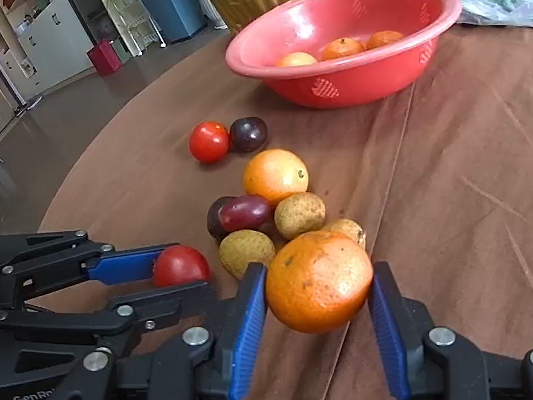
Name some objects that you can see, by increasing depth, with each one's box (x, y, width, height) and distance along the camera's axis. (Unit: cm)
1. red tomato: [153, 245, 57, 42]; 16.2 cm
2. dark purple grape: [217, 195, 55, 38]; 17.5 cm
3. dark purple grape: [207, 196, 29, 46]; 18.8 cm
4. red tomato: [189, 121, 41, 42]; 24.4 cm
5. dark purple grape: [229, 117, 39, 36]; 24.4 cm

